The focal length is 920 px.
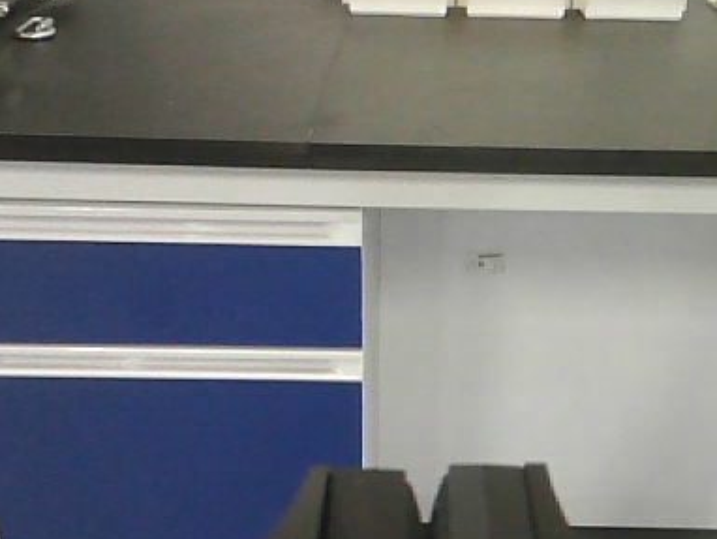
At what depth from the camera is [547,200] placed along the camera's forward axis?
0.787 meters

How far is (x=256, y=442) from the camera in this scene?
929 millimetres

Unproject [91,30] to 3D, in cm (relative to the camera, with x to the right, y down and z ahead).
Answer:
(-30.7, -27.5, 111.8)

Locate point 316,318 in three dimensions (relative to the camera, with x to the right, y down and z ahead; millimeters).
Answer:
(-39, 46, 867)

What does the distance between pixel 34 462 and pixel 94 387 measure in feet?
0.371

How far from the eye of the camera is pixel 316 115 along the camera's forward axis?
833 mm

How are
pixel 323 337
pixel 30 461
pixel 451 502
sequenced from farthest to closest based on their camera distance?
pixel 30 461 → pixel 323 337 → pixel 451 502

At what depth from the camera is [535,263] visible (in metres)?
1.216

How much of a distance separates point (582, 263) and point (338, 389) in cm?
46.2

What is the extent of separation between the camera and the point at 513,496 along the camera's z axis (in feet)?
0.336

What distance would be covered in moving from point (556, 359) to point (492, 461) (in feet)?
0.613

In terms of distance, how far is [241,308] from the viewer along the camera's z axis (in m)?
0.867

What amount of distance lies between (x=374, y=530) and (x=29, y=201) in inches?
30.91

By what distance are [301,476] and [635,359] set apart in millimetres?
559

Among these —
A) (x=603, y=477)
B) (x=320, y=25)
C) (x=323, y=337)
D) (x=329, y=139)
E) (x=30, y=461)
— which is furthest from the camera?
(x=603, y=477)

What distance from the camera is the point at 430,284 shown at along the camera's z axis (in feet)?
4.053

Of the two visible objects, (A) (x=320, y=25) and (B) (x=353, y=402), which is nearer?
(B) (x=353, y=402)

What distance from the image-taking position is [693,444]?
1.334m

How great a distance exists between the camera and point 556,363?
50.44 inches

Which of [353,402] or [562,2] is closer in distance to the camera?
[353,402]

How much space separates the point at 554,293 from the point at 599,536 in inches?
17.55

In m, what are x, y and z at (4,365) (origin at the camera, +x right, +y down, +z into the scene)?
(-0.330, 0.091, 0.905)

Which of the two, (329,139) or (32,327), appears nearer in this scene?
(329,139)
